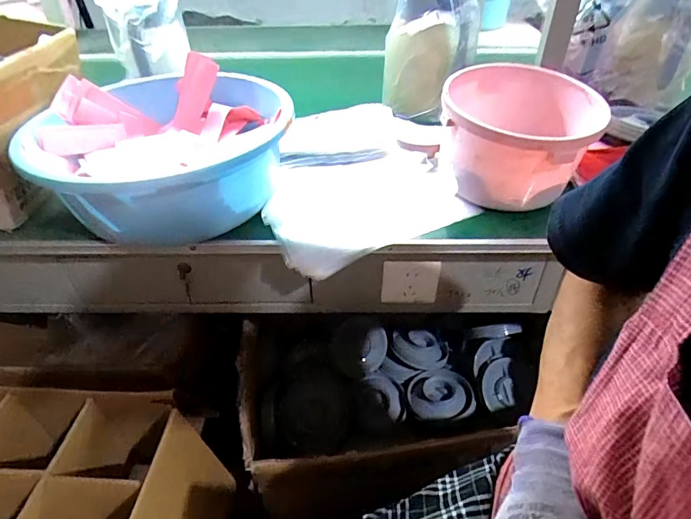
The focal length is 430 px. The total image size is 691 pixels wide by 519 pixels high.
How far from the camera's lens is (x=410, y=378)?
958mm

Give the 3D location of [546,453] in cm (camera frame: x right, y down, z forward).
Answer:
(15.0, 14.5, 32.4)

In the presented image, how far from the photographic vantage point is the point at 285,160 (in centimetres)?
72.4

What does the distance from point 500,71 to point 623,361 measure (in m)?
0.534

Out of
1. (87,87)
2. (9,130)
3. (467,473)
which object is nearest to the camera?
(467,473)

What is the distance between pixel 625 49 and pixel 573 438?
85.0 cm

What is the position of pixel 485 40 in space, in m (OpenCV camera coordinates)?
(0.401, -0.628, 1.238)

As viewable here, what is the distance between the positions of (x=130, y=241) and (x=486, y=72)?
0.563m

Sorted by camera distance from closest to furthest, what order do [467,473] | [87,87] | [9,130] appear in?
[467,473], [9,130], [87,87]

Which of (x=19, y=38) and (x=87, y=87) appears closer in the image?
(x=87, y=87)

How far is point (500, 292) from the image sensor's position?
67.8 cm

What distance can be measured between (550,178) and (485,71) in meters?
0.193

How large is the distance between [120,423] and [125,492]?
0.408ft

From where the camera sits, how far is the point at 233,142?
729 millimetres

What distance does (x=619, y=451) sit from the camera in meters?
0.238

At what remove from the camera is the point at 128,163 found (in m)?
0.705

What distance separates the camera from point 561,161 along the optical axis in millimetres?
554

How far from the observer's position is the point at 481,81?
650 mm

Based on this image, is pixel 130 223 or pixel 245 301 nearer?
pixel 130 223

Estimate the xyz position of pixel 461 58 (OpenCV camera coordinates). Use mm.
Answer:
(223, -385, 828)

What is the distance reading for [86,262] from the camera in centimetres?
64.1

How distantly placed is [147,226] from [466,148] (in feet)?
1.411

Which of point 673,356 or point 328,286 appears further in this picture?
point 328,286
